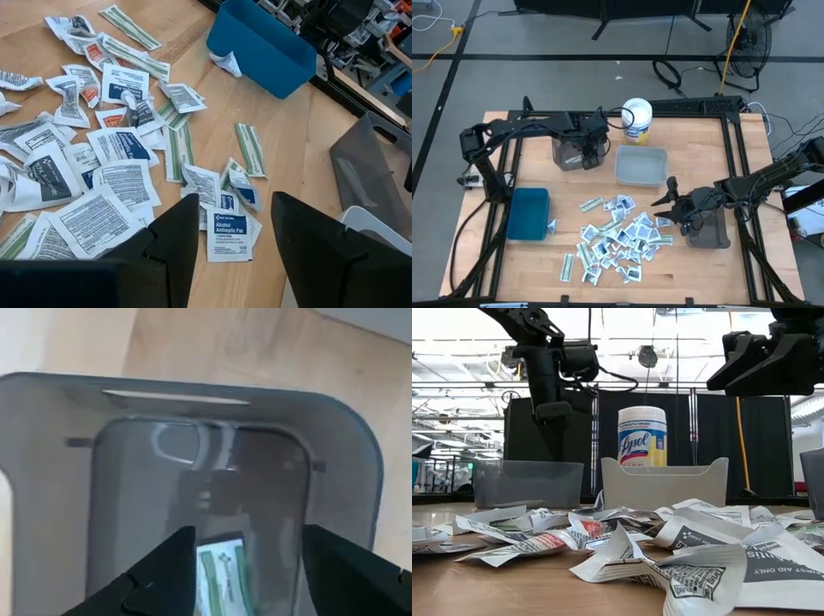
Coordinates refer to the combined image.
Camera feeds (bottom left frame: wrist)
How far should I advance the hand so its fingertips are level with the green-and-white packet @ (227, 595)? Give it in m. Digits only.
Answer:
0.066
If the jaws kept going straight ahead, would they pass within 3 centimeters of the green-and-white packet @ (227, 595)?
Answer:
Nope
